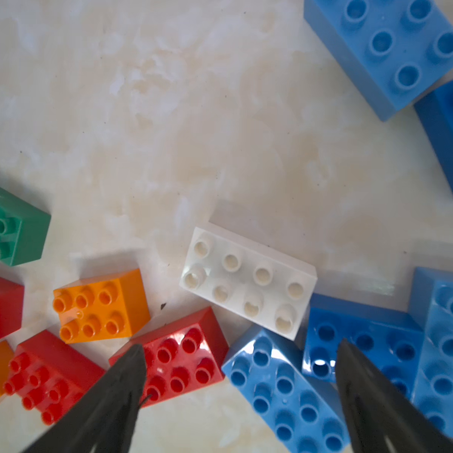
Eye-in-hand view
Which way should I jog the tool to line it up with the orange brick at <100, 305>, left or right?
The orange brick at <100, 305>? left.
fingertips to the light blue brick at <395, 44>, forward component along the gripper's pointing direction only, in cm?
6.1 centimetres or so.
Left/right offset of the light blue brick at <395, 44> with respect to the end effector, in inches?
Should be 2.4 inches to the right.
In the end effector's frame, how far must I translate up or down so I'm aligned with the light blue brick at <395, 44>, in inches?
You'd move 4.0 inches up.
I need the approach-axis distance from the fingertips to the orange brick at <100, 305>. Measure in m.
Roughly 0.047 metres.
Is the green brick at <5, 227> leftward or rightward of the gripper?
Looks like left.
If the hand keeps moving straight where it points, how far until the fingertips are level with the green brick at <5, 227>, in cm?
About 7.0 centimetres, forward only.
